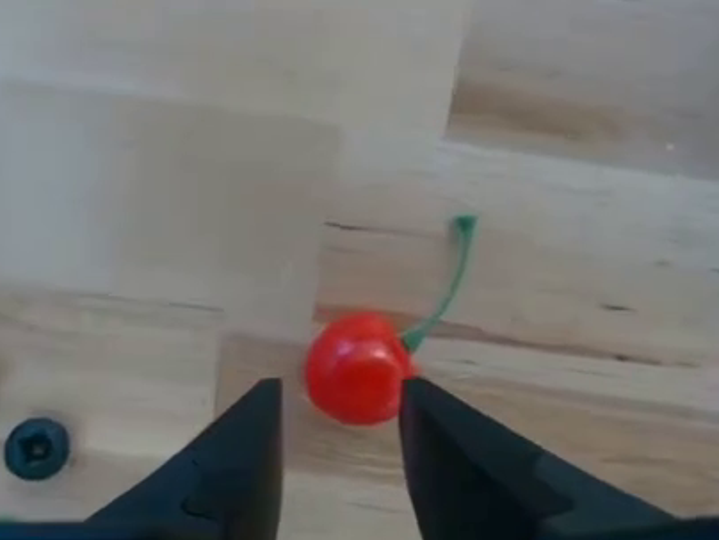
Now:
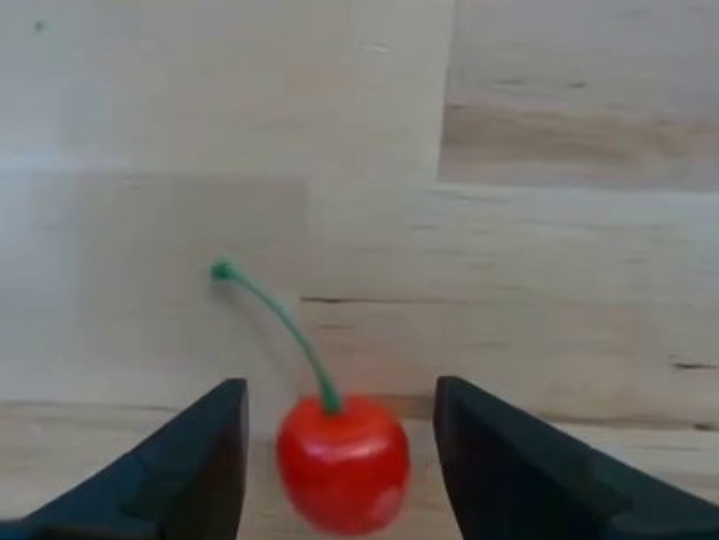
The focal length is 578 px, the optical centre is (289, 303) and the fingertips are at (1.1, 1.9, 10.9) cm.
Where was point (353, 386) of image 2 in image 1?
[357, 299]
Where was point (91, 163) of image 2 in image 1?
[168, 94]
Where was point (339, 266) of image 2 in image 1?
[357, 200]
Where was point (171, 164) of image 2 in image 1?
[232, 103]
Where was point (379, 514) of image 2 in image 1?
[380, 410]
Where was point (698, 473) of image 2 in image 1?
[613, 395]
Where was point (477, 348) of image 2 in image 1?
[458, 278]
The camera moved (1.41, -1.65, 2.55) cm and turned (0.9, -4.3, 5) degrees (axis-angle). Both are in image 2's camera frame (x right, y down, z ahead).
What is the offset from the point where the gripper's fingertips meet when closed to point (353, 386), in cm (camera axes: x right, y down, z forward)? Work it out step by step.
Same point in image 1: (357, 299)
Lens distortion: small
With the camera's turn undone = (357, 299) rotated by (-0.9, 4.3, -5) degrees = (401, 300)
Shift in y = 300 - 386 = -86 px
Pixels from centre = 300 - 303 = -3 px
Depth = (focal length * move down - pixels from centre * move ahead) / shift = (578 * (-1.65) - (-3) * 2.55) / (-86) = (-953.7 - (-7.65)) / (-86) = -946.05 / (-86) = 11.0 cm
Right of the camera = (x - centre x) * depth / focal length = (353 - 289) * 11.0 / 578 = 1.2 cm
Down from the camera = (y - centre y) * depth / focal length = (386 - 303) * 11.0 / 578 = 1.6 cm
Offset = (right, down, depth) - fingertips = (1.2, 1.6, 11.0) - (1.1, 1.9, 10.9) = (0.1, -0.3, 0.1) cm
Between the fingers? yes
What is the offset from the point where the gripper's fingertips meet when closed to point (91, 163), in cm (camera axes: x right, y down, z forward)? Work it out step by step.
Same point in image 1: (168, 94)
Lens distortion: small
With the camera's turn undone = (168, 94) rotated by (-0.9, 4.3, -5) degrees = (196, 116)
Shift in x = 196 - 91 = 105 px
Pixels from centre = 196 - 289 = -93 px
Depth = (focal length * move right - pixels from centre * move ahead) / shift = (578 * 1.41 - (-93) * 2.55) / 105 = (814.98 - (-237.15)) / 105 = 1052.13 / 105 = 10.0 cm
Right of the camera = (x - centre x) * depth / focal length = (91 - 289) * 10.0 / 578 = -3.4 cm
Down from the camera = (y - centre y) * depth / focal length = (163 - 303) * 10.0 / 578 = -2.4 cm
Offset = (right, down, depth) - fingertips = (-3.4, -2.4, 10.0) - (1.1, 1.9, 10.9) = (-4.5, -4.3, -0.9) cm
Between the fingers? no
